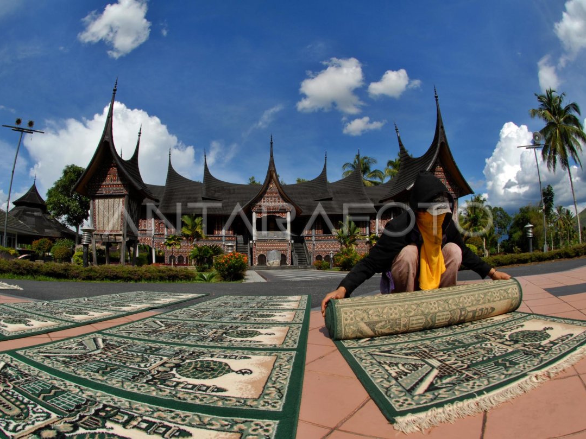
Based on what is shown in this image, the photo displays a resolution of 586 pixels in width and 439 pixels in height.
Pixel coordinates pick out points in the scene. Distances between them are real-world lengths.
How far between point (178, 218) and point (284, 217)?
263 inches

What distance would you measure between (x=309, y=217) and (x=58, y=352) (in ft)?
66.4

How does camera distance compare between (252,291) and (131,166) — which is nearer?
(252,291)

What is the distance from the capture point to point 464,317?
2.54 metres

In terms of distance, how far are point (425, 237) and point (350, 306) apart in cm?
79

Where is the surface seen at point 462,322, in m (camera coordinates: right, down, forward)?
(1.33, 0.81, 2.59)

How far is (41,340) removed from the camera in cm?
266

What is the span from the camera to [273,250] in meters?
20.0

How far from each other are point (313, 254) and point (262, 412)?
1901 centimetres

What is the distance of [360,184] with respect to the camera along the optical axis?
23.5 metres

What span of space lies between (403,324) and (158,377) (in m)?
1.61

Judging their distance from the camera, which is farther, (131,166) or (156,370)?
(131,166)

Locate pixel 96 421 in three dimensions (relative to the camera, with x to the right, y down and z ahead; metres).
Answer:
(-0.76, 0.79, 1.31)

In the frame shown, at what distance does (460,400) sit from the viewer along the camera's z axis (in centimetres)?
136

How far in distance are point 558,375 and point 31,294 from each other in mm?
7337

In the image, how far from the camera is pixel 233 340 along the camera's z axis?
2.58 m

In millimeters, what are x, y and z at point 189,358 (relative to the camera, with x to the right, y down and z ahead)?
(-648, 873, 2095)

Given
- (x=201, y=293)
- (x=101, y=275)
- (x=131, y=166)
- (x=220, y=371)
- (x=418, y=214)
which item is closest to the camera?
(x=220, y=371)

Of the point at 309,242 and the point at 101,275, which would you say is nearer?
the point at 101,275

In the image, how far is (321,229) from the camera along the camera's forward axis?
22084 millimetres

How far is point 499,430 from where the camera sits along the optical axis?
1186 mm

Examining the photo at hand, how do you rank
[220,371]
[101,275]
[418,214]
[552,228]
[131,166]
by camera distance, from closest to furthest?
1. [220,371]
2. [418,214]
3. [101,275]
4. [131,166]
5. [552,228]

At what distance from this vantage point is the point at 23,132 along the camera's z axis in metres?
20.1
